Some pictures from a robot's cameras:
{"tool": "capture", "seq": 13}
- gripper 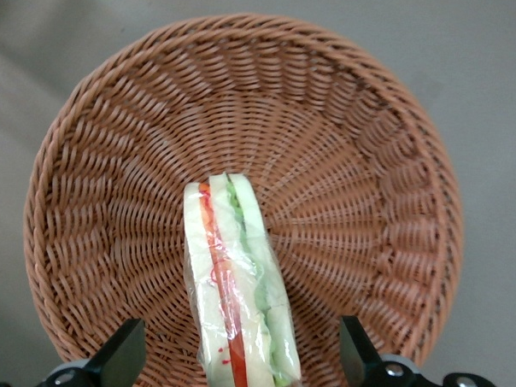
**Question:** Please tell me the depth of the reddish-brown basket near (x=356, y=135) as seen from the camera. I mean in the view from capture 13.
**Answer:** About 25.2 cm from the camera.

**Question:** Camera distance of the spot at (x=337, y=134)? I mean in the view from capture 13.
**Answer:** It's about 25.6 cm away.

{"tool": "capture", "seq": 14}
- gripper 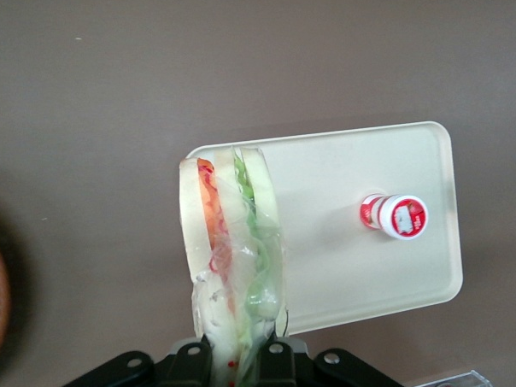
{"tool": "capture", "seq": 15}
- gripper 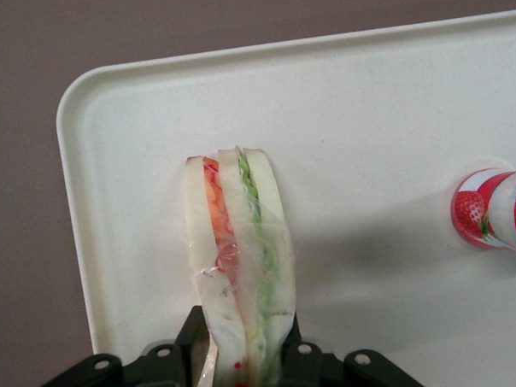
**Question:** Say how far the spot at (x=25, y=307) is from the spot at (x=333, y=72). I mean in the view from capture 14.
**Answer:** ~49.6 cm

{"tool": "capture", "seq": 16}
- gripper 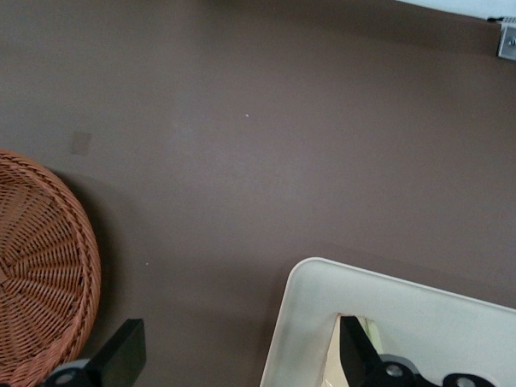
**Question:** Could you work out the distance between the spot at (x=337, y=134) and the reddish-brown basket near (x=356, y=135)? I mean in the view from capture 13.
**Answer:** My estimate is 1.4 cm.

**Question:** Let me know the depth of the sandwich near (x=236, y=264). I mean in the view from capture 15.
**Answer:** Roughly 13.0 cm.

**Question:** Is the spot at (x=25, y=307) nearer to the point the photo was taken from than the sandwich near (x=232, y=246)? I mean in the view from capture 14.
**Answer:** Nope

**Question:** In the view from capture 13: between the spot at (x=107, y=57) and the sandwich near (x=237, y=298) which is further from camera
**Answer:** The spot at (x=107, y=57) is farther.

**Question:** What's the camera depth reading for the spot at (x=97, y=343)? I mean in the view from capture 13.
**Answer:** Looks like 24.1 cm.

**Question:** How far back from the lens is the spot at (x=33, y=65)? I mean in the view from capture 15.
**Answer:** Somewhere near 21.0 cm.

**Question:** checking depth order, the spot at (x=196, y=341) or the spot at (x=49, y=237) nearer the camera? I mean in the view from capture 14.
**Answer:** It looks like the spot at (x=196, y=341) is nearer.

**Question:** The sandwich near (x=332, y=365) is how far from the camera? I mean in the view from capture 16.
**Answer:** Maybe 38.7 cm.

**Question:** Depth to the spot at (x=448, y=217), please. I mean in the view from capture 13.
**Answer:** The camera is 21.1 cm from the spot at (x=448, y=217).

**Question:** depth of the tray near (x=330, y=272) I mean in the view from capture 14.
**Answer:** Approximately 45.7 cm.

